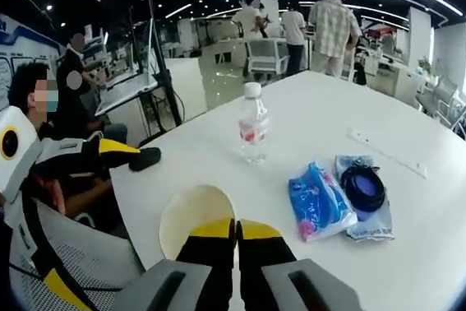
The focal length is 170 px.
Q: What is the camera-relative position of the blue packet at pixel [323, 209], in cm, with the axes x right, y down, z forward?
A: (14.3, 10.6, 24.3)
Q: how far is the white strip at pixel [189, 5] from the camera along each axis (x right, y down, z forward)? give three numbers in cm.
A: (-153.6, -466.9, 432.9)
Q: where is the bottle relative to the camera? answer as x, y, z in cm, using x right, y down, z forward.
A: (3.4, -4.1, 32.0)
